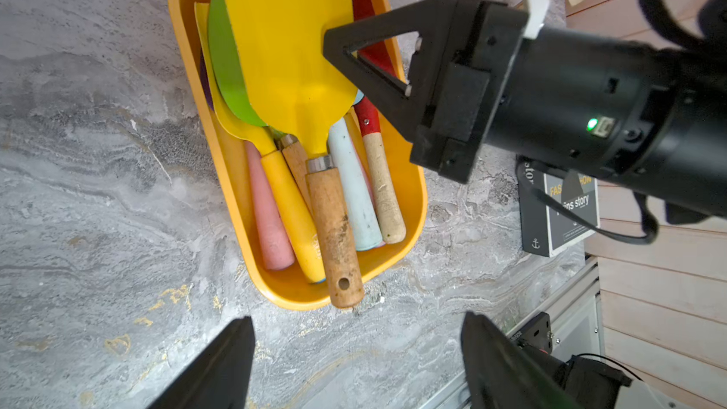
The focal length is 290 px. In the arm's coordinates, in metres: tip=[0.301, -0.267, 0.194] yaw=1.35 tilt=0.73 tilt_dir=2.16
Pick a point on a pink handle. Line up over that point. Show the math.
Pink handle: at (268, 220)
Where the gripper would land: (255, 240)
Error right in the image ~ 0.008 m
Error up in the image ~ 0.014 m
Image right, in the arm's axes = (cos(yaw), sin(yaw)) = (cos(1.35), sin(1.35)) = (0.219, 0.976)
Image up, in the arm's axes = (-sin(yaw), cos(yaw)) = (-0.976, 0.219)
Move = error right * image right + error up * image up = 0.008 * (0.219, 0.976) + 0.014 * (-0.976, 0.219) = (-0.012, 0.011) m
New position = tip + move = (0.301, -0.267) + (-0.012, 0.011) = (0.289, -0.256) m
Distance to move = sqrt((-0.012)**2 + 0.011**2) = 0.016 m
Lined up to begin with (within 0.02 m)? 0.016 < 0.02, so yes
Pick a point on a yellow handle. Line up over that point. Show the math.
Yellow handle: at (293, 207)
Where the gripper would land: (255, 240)
Error right in the image ~ 0.022 m
Error up in the image ~ 0.024 m
Image right, in the arm's axes = (cos(yaw), sin(yaw)) = (cos(1.35), sin(1.35)) = (0.219, 0.976)
Image up, in the arm's axes = (-sin(yaw), cos(yaw)) = (-0.976, 0.219)
Move = error right * image right + error up * image up = 0.022 * (0.219, 0.976) + 0.024 * (-0.976, 0.219) = (-0.019, 0.027) m
New position = tip + move = (0.301, -0.267) + (-0.019, 0.027) = (0.282, -0.240) m
Distance to move = sqrt((-0.019)**2 + 0.027**2) = 0.033 m
Lined up to begin with (within 0.02 m)? 0.033 >= 0.02, so no
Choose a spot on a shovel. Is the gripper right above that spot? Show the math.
Shovel: at (310, 113)
Where the gripper would land: (255, 240)
Error right in the image ~ 0.011 m
Error up in the image ~ 0.079 m
Image right, in the arm's axes = (cos(yaw), sin(yaw)) = (cos(1.35), sin(1.35)) = (0.219, 0.976)
Image up, in the arm's axes = (-sin(yaw), cos(yaw)) = (-0.976, 0.219)
Move = error right * image right + error up * image up = 0.011 * (0.219, 0.976) + 0.079 * (-0.976, 0.219) = (-0.075, 0.028) m
New position = tip + move = (0.301, -0.267) + (-0.075, 0.028) = (0.226, -0.239) m
Distance to move = sqrt((-0.075)**2 + 0.028**2) = 0.080 m
Lined up (within 0.02 m)? 0.080 >= 0.02, so no
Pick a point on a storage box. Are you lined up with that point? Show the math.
Storage box: at (285, 295)
Where the gripper would land: (255, 240)
Error right in the image ~ 0.013 m
Error up in the image ~ -0.031 m
Image right, in the arm's axes = (cos(yaw), sin(yaw)) = (cos(1.35), sin(1.35)) = (0.219, 0.976)
Image up, in the arm's axes = (-sin(yaw), cos(yaw)) = (-0.976, 0.219)
Move = error right * image right + error up * image up = 0.013 * (0.219, 0.976) + (-0.031) * (-0.976, 0.219) = (0.033, 0.006) m
New position = tip + move = (0.301, -0.267) + (0.033, 0.006) = (0.334, -0.261) m
Distance to move = sqrt(0.033**2 + 0.006**2) = 0.034 m
Lined up (within 0.02 m)? 0.034 >= 0.02, so no
